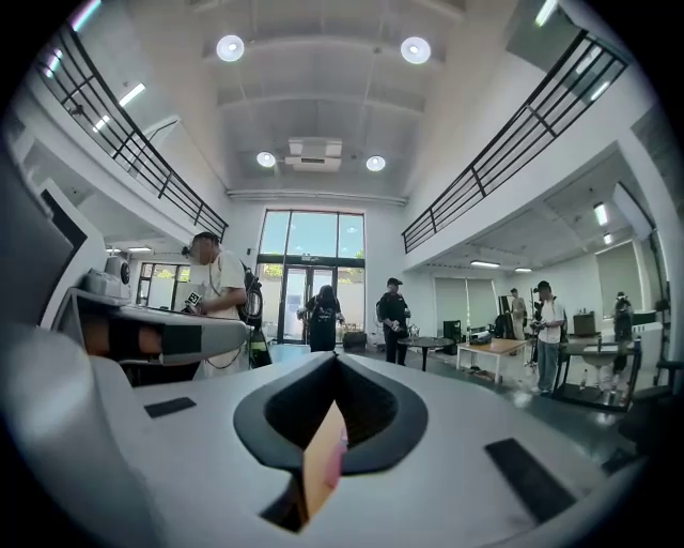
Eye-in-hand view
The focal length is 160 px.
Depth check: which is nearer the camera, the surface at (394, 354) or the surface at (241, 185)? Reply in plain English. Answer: Between the surface at (241, 185) and the surface at (394, 354), the nearer to the camera turns out to be the surface at (394, 354).
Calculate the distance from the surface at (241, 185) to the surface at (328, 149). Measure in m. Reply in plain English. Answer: The segment joining the surface at (241, 185) and the surface at (328, 149) has a length of 3.16 metres.
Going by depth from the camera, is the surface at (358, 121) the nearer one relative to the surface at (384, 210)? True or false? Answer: True.
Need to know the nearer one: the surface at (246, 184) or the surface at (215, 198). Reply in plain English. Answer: The surface at (246, 184) and the surface at (215, 198) differ in depth, and the closer of them is the surface at (215, 198).
